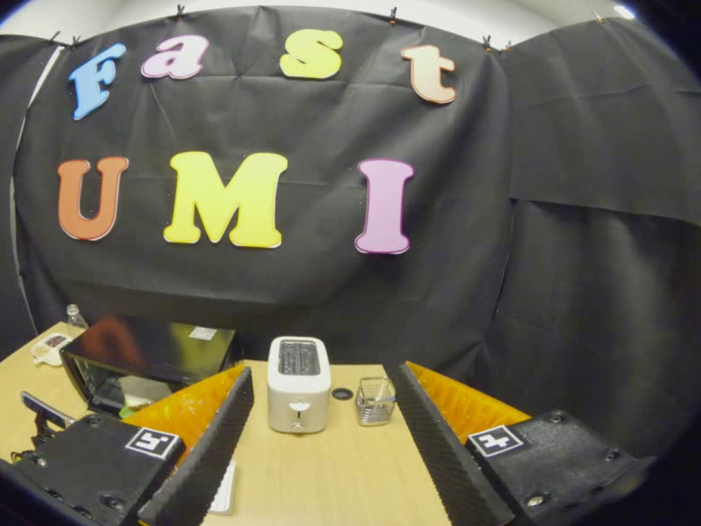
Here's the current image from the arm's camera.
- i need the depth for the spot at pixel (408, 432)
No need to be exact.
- 0.53 m
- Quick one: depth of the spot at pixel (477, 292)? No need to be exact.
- 0.90 m
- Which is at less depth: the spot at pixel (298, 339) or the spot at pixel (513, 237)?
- the spot at pixel (298, 339)
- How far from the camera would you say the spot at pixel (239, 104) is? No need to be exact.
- 0.68 m
